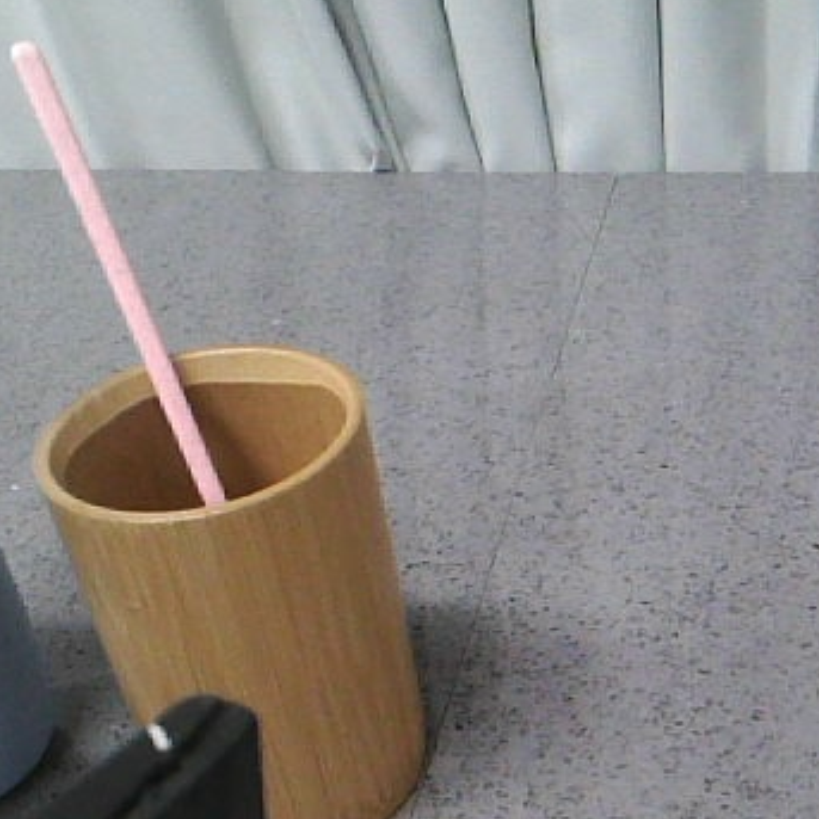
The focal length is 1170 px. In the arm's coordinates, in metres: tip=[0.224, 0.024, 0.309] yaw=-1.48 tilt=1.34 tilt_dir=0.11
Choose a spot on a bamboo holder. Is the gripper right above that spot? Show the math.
Bamboo holder: at (254, 600)
Going straight down, the gripper lands: below the image
Error right in the image: about -0.093 m
Error up in the image: about 0.140 m
Image right, in the arm's axes = (cos(yaw), sin(yaw)) = (cos(-1.48), sin(-1.48)) = (0.091, -0.996)
Image up, in the arm's axes = (-sin(yaw), cos(yaw)) = (0.996, 0.091)
Move = error right * image right + error up * image up = -0.093 * (0.091, -0.996) + 0.140 * (0.996, 0.091) = (0.131, 0.105) m
Target = tip + move = (0.224, 0.024) + (0.131, 0.105) = (0.355, 0.129) m
Distance to move = sqrt(0.131^2 + 0.105^2) = 0.168 m
Lined up (within 0.02 m)? 0.168 >= 0.02, so no
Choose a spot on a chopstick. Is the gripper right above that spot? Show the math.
Chopstick: at (115, 271)
Going straight down, the gripper lands: below the image
Error right in the image: about -0.133 m
Error up in the image: about 0.210 m
Image right, in the arm's axes = (cos(yaw), sin(yaw)) = (cos(-1.48), sin(-1.48)) = (0.091, -0.996)
Image up, in the arm's axes = (-sin(yaw), cos(yaw)) = (0.996, 0.091)
Move = error right * image right + error up * image up = -0.133 * (0.091, -0.996) + 0.210 * (0.996, 0.091) = (0.197, 0.152) m
Target = tip + move = (0.224, 0.024) + (0.197, 0.152) = (0.421, 0.176) m
Distance to move = sqrt(0.197^2 + 0.152^2) = 0.249 m
Lined up (within 0.02 m)? 0.249 >= 0.02, so no
